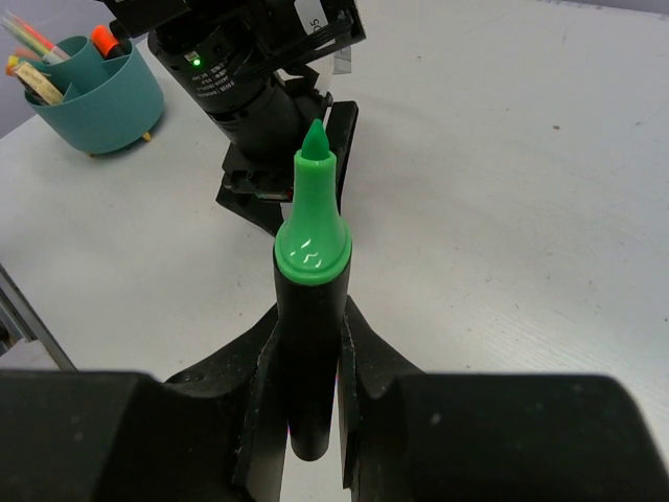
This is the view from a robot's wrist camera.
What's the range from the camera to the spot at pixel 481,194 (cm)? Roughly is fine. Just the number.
39
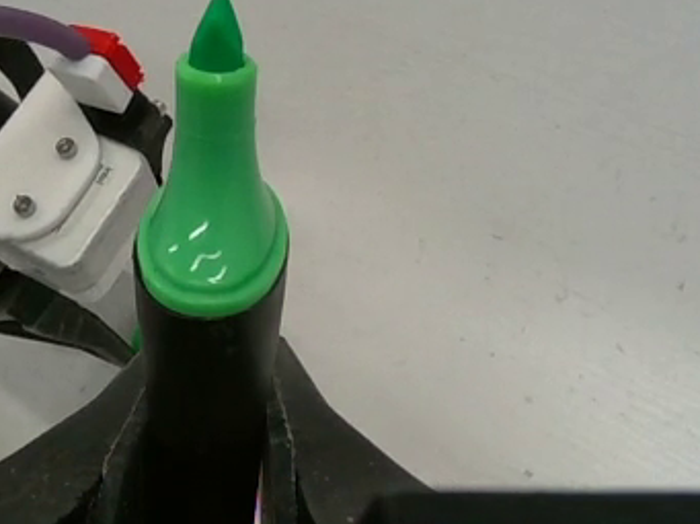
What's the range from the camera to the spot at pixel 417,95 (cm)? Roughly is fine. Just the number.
42
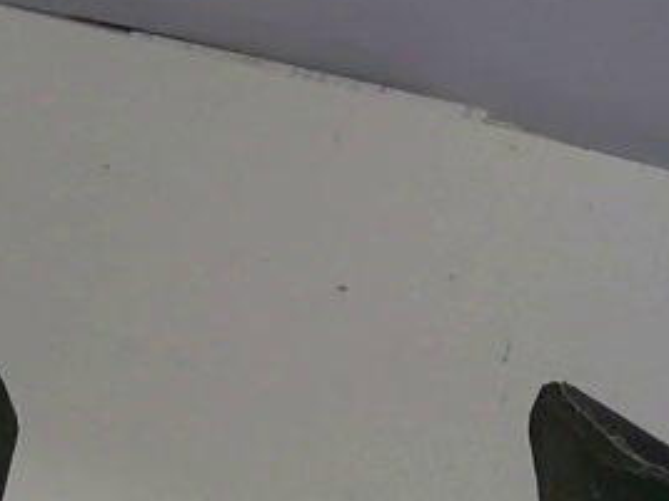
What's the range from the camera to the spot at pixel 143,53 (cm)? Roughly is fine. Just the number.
83
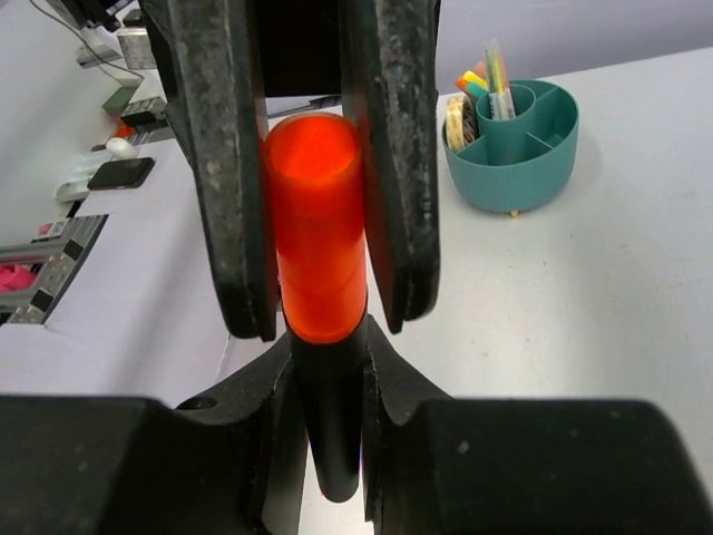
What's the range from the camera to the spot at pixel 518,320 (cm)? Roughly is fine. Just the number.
46
